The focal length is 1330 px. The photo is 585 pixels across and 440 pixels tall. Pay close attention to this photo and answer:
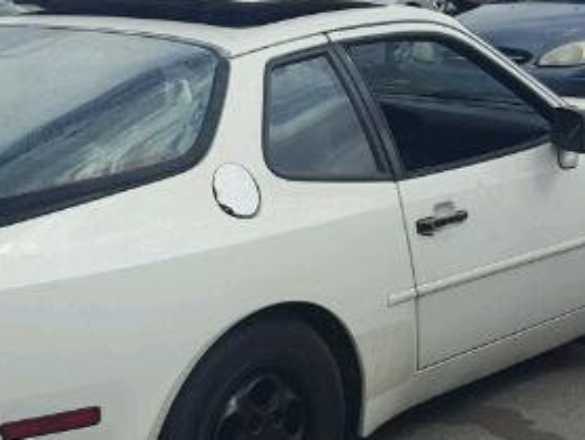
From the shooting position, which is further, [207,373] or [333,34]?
[333,34]

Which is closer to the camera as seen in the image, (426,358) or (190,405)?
(190,405)

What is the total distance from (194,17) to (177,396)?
1.18 metres

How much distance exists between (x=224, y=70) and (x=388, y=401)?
106cm

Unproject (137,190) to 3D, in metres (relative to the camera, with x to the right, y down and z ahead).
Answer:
(-0.36, -0.07, 3.12)

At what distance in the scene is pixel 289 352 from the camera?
11.0 ft

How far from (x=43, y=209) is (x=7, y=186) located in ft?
0.34

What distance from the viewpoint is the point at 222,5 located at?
3.73 m

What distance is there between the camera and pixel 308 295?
3.40 metres

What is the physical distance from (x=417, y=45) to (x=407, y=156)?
45 cm

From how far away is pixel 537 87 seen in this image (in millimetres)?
4368

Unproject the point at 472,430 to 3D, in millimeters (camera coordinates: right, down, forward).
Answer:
(584, 685, 4358)

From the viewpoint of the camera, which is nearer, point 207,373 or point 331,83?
point 207,373

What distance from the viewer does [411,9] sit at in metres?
4.13

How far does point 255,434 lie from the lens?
3325mm

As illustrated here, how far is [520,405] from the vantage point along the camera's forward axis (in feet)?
15.0

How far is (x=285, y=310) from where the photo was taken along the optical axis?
3.41 metres

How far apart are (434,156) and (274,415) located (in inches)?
41.6

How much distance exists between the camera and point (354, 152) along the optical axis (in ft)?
12.2

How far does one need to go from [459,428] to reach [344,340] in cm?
95

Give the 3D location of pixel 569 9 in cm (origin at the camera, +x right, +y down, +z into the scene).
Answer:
(181, -138, 893)
